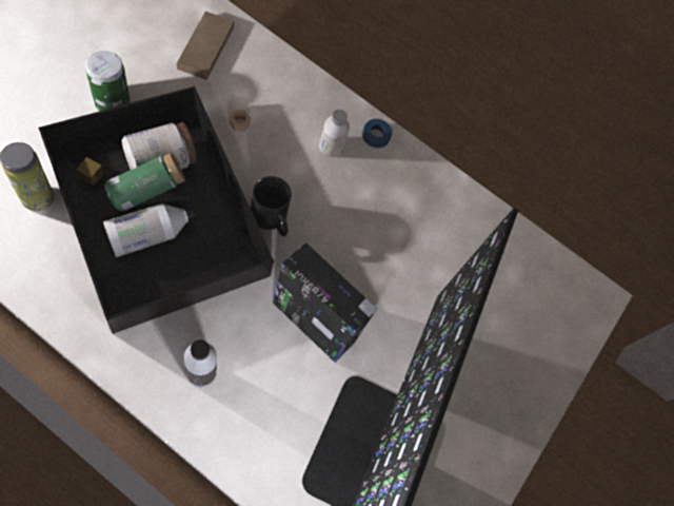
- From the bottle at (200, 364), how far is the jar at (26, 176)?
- Close to 0.44 m.
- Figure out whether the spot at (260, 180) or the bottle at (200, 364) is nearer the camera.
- It's the bottle at (200, 364).
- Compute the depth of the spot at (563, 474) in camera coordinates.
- I'd say 2.04 m.
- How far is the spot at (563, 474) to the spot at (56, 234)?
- 1.60 m
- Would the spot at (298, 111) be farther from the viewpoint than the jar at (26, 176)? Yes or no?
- Yes.
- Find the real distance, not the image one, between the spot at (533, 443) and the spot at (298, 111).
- They're about 0.81 m apart.
